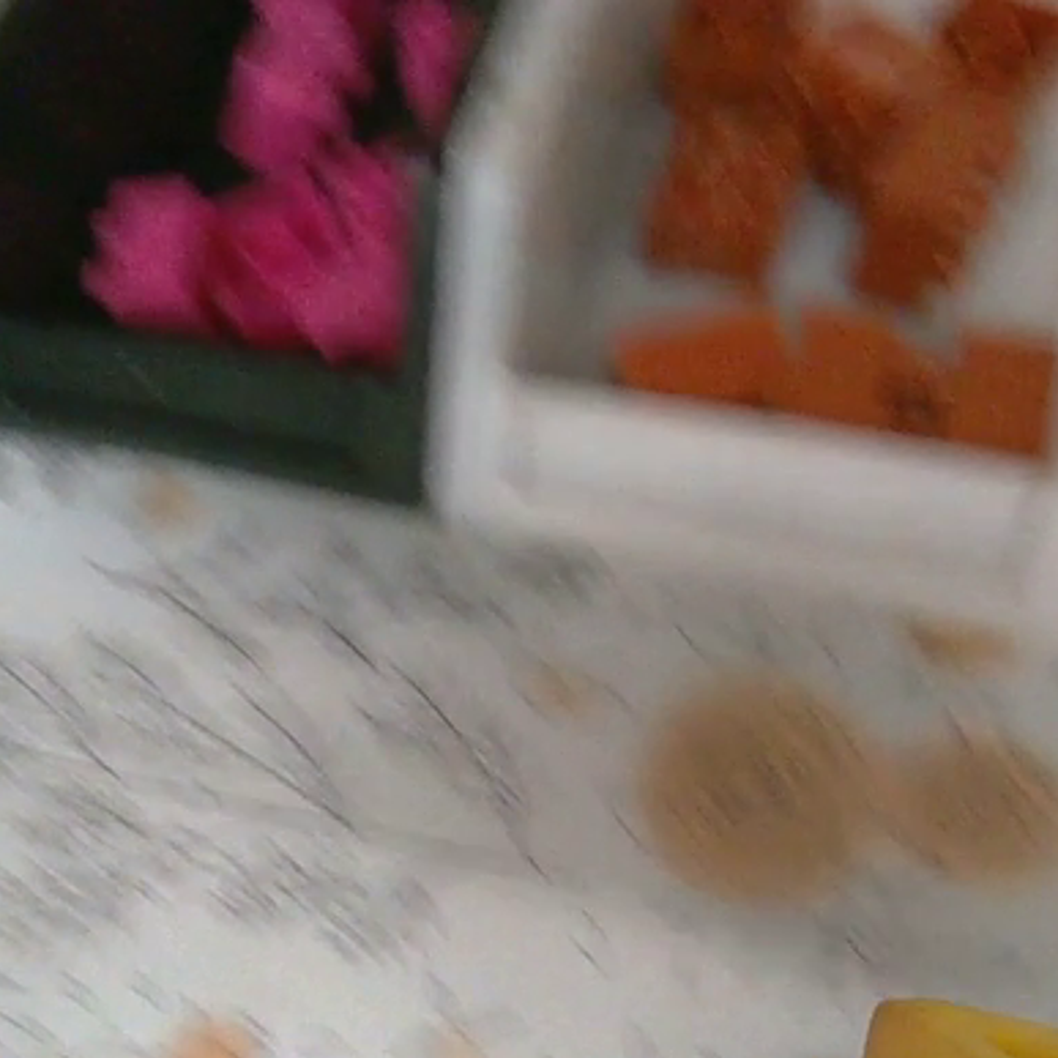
A gripper closing on the orange-brown lego near (731, 176) needs an opening of about 30 mm.
Checking the small orange-brown plastic brick near (1004, 381) against the black container near (28, 157), the one with less depth is the small orange-brown plastic brick.
The z-distance from the camera to the orange-brown lego near (731, 176) is 242 mm.
